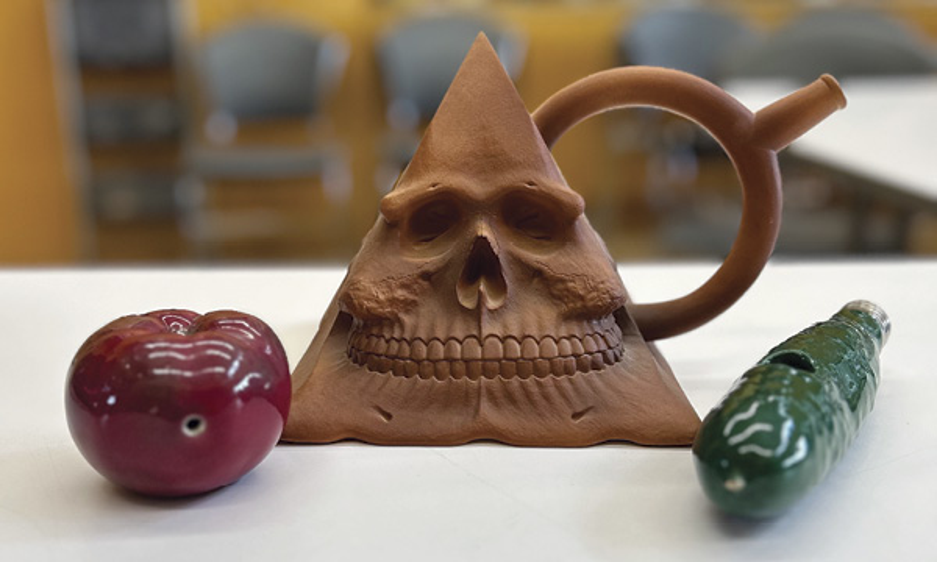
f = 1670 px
Input: Can I get the width of the ceramic skull sculpture, in millimetres? Digits only.
Output: 163
Input: how far is it the apple-shaped ceramic pipe at (178,400) to the cucumber-shaped ceramic pipe at (792,414)
(Unit: millimetres) Digits only.
Output: 217
Input: For a two-finger grasp, how wide is the curved ceramic tube, in millimetres? Digits only.
Output: 97
Input: Does the cucumber-shaped ceramic pipe at (792,414) fit in 20mm of space side to side?
Output: No.
Input: width of the apple-shaped ceramic pipe at (178,400), in millimetres? Digits only.
Output: 81
Input: Where along the depth axis is the ceramic skull sculpture, counting from the camera, in millimetres? Digits only.
Output: 672
Input: The curved ceramic tube and the cucumber-shaped ceramic pipe at (792,414): which is further from the camera?
Output: curved ceramic tube
